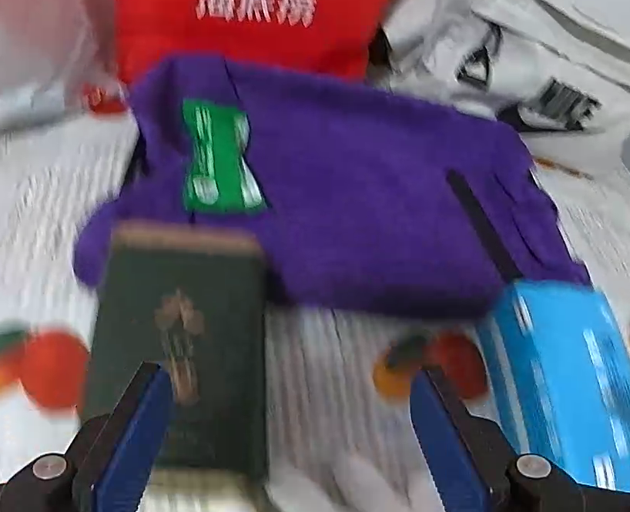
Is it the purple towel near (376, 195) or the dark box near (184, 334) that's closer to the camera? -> the dark box
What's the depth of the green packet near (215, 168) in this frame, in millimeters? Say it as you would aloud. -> three hundred twenty-nine millimetres
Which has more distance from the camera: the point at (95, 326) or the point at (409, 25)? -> the point at (409, 25)
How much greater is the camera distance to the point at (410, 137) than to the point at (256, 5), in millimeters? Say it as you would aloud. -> seventy-nine millimetres
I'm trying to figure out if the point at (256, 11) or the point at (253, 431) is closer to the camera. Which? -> the point at (253, 431)
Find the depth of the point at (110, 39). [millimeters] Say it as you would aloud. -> three hundred seventy-one millimetres
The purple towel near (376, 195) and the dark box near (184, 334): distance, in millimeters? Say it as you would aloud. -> two hundred thirteen millimetres
